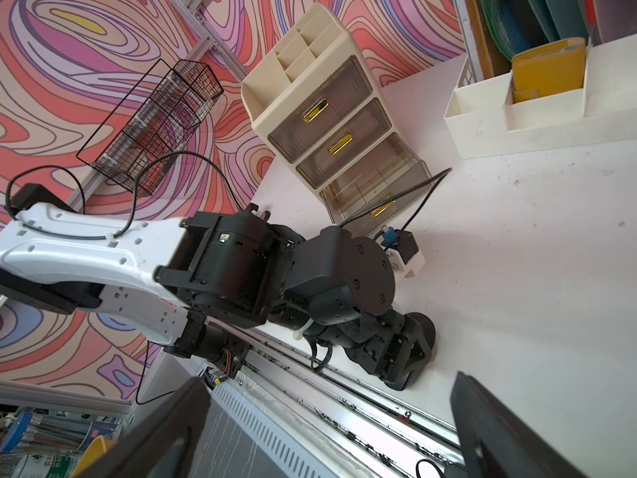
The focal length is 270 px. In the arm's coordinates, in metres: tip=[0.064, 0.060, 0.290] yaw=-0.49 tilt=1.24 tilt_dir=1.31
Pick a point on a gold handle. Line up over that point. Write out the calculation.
Gold handle: at (318, 108)
Where the gripper would land: (490, 454)
Error right in the picture ≈ -0.084 m
Error up in the picture ≈ 0.432 m
Picture right, in the arm's axes = (cos(yaw), sin(yaw)) = (cos(-0.49), sin(-0.49)) = (0.882, -0.471)
Picture up, in the arm's axes = (-sin(yaw), cos(yaw)) = (0.471, 0.882)
Move = error right × picture right + error up × picture up = -0.084 × (0.882, -0.471) + 0.432 × (0.471, 0.882) = (0.129, 0.421) m
Goal = tip + move = (0.064, 0.060) + (0.129, 0.421) = (0.193, 0.481) m
Distance to move = √(0.129² + 0.421²) = 0.440 m
Lined up already (within 0.02 m)? 0.440 ≥ 0.02, so no
